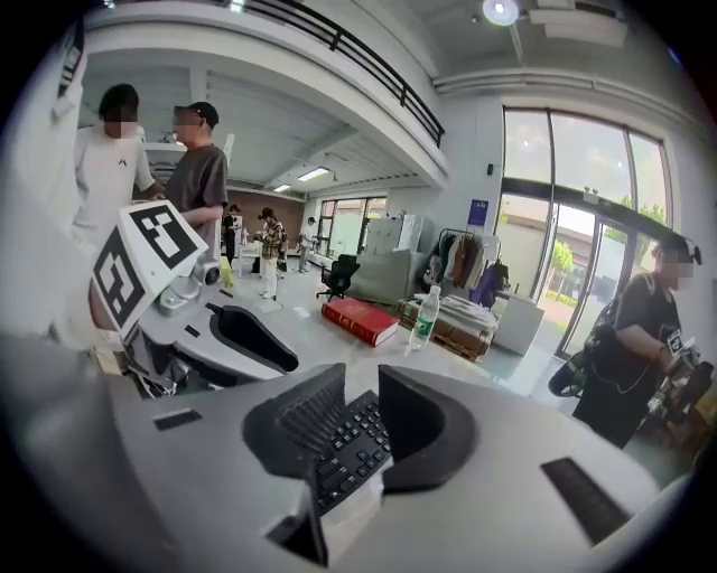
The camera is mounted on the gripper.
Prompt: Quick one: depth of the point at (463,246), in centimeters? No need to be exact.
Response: 244

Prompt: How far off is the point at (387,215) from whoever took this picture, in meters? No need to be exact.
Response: 3.94

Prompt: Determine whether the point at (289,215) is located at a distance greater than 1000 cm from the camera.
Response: No

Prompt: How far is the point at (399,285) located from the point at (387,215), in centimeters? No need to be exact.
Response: 191

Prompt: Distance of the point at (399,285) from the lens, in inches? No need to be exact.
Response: 122

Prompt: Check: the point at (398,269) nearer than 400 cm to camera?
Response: Yes

